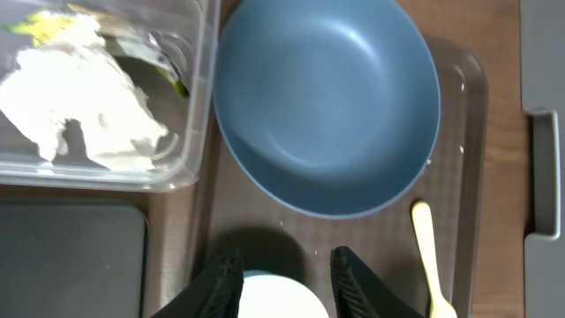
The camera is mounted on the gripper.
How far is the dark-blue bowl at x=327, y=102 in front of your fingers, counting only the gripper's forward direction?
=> Close to 0.21 m.
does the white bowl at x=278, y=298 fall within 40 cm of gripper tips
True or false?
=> True
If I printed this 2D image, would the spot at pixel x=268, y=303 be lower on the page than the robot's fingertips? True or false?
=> True.
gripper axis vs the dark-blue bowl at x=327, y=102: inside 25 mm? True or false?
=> False
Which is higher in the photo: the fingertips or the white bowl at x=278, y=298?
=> In the photo, the fingertips appear higher than the white bowl at x=278, y=298.
